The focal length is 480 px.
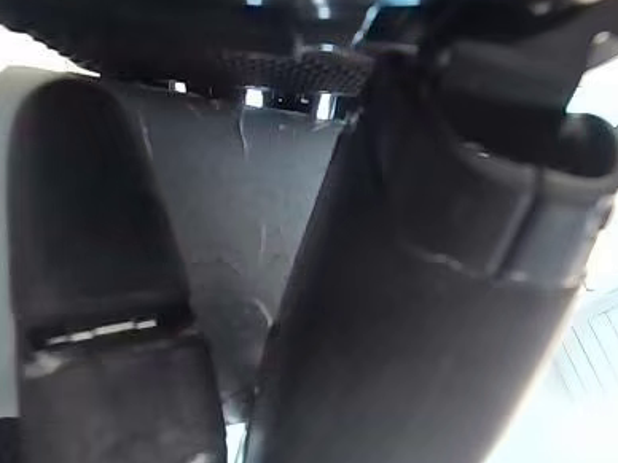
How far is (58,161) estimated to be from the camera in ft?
0.23

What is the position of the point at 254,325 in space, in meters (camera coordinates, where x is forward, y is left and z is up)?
(0.086, 0.010, -0.016)

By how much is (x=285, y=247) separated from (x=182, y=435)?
0.126 feet

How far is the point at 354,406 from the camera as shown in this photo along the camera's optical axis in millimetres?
68

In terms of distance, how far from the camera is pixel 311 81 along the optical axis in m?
0.08

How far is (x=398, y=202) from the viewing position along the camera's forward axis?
0.06 m

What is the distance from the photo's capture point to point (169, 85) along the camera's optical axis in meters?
0.09

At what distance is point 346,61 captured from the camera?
67mm

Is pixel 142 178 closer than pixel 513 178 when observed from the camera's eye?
No

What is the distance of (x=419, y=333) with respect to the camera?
0.06m

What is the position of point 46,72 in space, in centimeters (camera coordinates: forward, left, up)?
(7.8, 4.3, 2.6)

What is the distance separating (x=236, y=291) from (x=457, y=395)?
0.04m

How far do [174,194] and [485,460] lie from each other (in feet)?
0.22

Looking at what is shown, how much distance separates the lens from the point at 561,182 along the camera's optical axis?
52mm

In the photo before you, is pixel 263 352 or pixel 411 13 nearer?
pixel 411 13

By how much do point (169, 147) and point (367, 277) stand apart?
0.05 m

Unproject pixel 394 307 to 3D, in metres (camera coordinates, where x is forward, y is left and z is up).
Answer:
(0.061, -0.011, -0.009)

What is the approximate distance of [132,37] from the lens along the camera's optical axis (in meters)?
0.06

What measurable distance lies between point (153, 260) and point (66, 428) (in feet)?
0.08
